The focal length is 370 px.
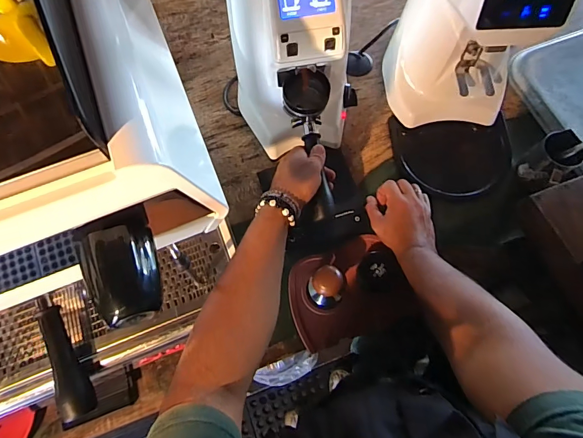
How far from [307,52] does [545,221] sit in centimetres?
42.3

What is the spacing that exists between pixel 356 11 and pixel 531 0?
1.455 ft

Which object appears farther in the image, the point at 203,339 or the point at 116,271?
the point at 203,339

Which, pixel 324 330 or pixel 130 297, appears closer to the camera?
pixel 130 297

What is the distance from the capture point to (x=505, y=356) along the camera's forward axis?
0.34m

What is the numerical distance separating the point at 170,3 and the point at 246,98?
14.98 inches

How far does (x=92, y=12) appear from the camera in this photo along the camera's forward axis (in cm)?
24.7

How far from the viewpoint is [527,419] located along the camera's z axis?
29.3 centimetres

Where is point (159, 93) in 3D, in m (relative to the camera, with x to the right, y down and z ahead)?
(-0.091, -0.087, 0.258)

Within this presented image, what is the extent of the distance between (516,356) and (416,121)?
18.51 inches

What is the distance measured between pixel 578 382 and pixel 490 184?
427 millimetres

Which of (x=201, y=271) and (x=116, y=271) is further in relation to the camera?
(x=201, y=271)

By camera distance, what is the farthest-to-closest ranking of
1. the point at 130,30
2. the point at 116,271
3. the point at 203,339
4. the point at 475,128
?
the point at 475,128, the point at 203,339, the point at 130,30, the point at 116,271

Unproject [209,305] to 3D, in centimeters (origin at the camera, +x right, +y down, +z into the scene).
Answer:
(-9.3, 9.7, 42.3)

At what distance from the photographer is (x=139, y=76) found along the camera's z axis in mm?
248

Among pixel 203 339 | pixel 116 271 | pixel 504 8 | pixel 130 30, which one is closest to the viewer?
pixel 116 271

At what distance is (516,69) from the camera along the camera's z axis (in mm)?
739

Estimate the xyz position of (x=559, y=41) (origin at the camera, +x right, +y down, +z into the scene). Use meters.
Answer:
(0.533, -0.353, 0.745)

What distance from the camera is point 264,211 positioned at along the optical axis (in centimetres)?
46.0

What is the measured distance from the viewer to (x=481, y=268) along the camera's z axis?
0.63 metres

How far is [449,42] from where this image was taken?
59.3 cm

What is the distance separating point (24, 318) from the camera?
1.634ft

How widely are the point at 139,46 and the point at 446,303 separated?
0.40 meters
